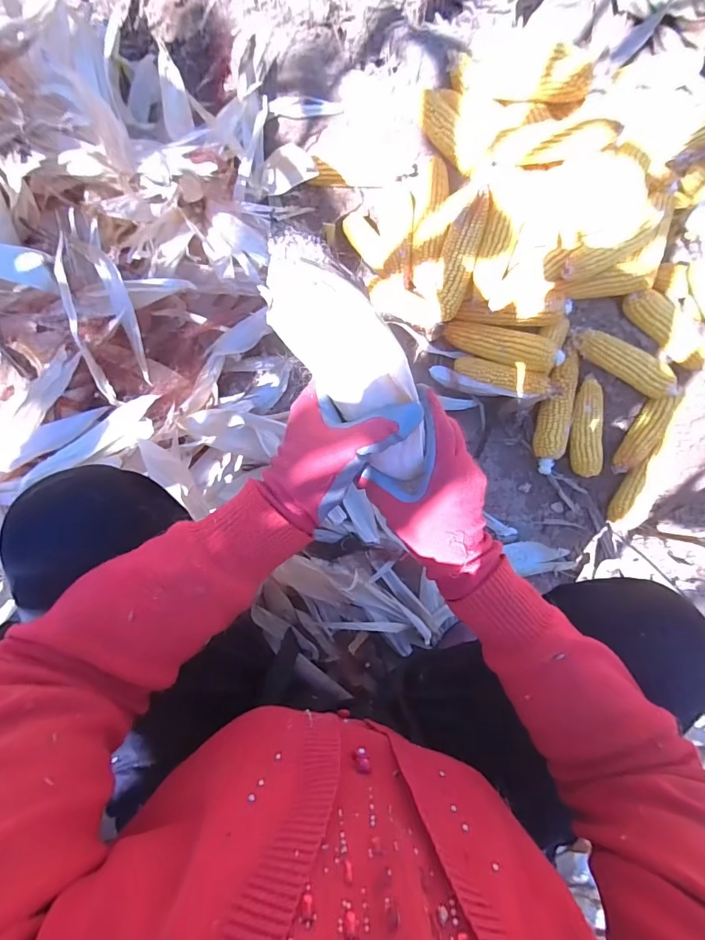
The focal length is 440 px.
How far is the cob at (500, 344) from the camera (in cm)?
72.8
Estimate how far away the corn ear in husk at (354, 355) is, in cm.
29.2
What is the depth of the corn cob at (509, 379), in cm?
74.3
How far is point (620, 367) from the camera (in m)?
0.70
